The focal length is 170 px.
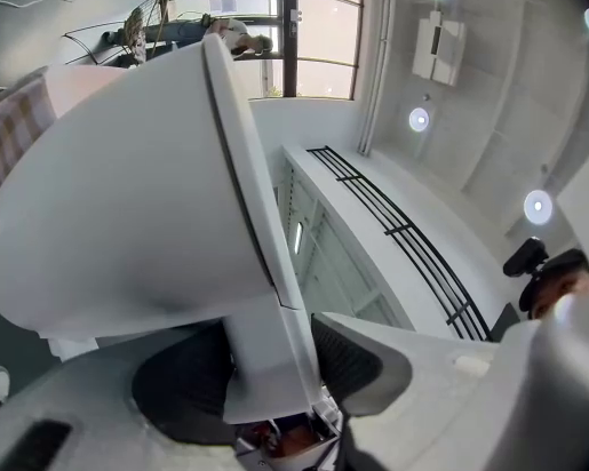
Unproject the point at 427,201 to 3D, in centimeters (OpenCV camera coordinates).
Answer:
(301.6, -74.6, 344.2)

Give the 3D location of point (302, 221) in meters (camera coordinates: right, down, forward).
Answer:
(0.213, -0.375, 4.521)

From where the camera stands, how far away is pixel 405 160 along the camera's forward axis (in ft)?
14.48

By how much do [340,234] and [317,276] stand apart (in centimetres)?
176.3

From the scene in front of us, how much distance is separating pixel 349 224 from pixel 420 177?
10.738 ft

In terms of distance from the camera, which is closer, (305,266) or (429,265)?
(429,265)

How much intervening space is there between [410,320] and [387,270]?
0.65 meters

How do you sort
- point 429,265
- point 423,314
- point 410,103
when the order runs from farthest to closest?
point 410,103 > point 429,265 > point 423,314

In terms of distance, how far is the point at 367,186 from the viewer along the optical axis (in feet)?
11.40

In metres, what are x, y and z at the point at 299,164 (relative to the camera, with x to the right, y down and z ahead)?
(0.117, -1.543, 3.576)

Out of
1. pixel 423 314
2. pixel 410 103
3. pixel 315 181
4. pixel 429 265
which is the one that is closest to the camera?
pixel 423 314

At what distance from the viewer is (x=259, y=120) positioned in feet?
11.37

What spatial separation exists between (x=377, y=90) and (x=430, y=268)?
14.179ft

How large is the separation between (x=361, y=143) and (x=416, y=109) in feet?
6.37

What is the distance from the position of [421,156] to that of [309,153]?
10.453 ft

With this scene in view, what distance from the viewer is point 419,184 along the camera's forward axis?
151.33 inches

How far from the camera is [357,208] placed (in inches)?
109.53

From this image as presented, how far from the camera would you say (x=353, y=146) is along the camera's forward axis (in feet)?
16.02

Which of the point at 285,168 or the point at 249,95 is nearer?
the point at 249,95

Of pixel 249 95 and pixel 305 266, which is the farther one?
pixel 305 266

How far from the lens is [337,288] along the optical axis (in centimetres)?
351.5

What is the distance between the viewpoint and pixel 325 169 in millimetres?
3528

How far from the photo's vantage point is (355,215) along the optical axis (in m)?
2.65
